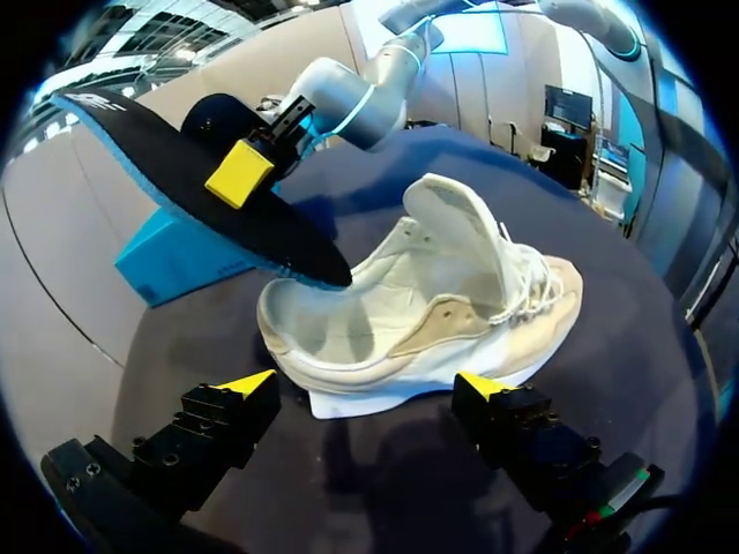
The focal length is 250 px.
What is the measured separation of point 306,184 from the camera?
1.934 ft

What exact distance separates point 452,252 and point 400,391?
0.356ft

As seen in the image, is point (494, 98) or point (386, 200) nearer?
point (386, 200)

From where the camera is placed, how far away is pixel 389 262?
18.4cm

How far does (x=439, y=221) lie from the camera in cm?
14.4

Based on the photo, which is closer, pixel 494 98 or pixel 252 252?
pixel 252 252

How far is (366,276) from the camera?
0.186 meters

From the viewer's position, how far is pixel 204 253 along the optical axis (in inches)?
13.05

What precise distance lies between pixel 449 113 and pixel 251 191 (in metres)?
2.268

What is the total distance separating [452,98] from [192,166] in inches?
90.01

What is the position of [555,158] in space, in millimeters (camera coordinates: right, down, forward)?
(1850, -1220, 1621)

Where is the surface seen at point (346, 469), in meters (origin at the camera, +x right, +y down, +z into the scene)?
(-0.017, 0.153, 0.158)

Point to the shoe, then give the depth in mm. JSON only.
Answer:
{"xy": [439, 313], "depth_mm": 121}

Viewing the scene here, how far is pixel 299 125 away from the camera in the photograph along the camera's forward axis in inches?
6.28

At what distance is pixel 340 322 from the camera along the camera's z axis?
19.5 centimetres

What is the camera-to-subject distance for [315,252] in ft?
0.395

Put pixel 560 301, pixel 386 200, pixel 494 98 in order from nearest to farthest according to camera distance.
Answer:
pixel 560 301 < pixel 386 200 < pixel 494 98

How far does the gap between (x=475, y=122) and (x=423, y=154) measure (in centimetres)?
176.2
